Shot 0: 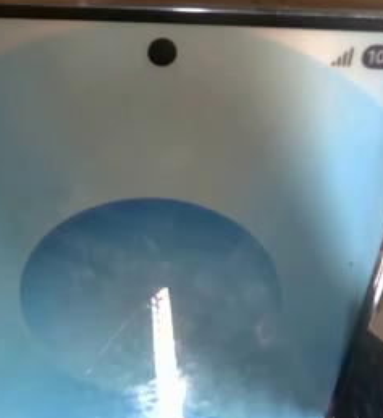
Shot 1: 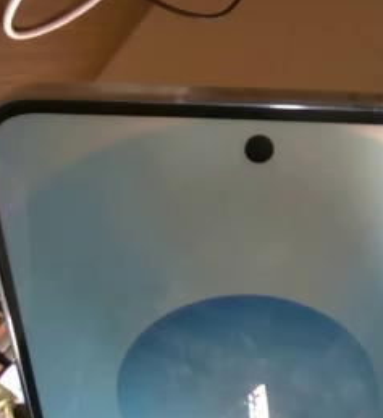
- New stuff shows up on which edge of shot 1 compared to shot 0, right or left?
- left
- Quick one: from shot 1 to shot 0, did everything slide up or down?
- up
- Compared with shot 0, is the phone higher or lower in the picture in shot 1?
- lower
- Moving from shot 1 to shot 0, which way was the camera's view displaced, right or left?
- right
